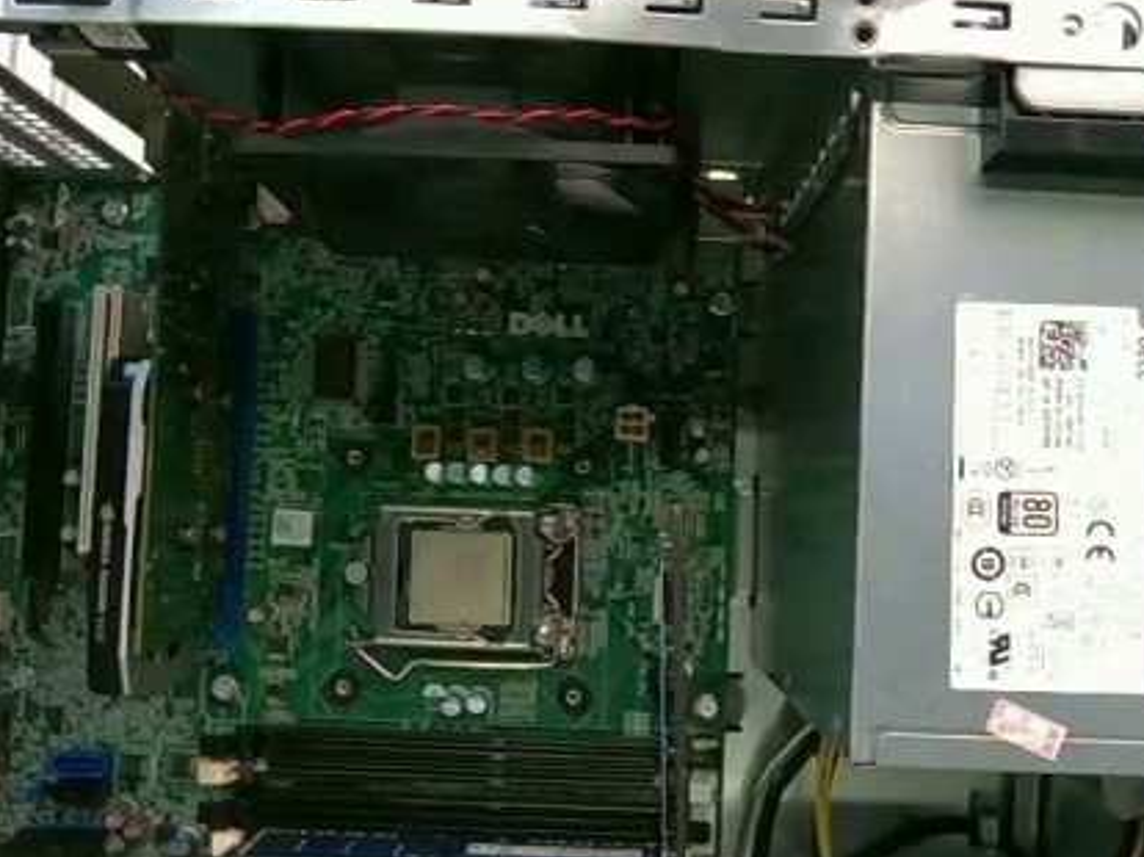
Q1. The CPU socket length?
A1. Tip to tip, the CPU socket measures about 6.6 centimetres.

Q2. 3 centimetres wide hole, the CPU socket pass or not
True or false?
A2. False

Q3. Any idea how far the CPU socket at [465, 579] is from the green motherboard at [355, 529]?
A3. From the CPU socket at [465, 579] to the green motherboard at [355, 529] it is 4.0 centimetres.

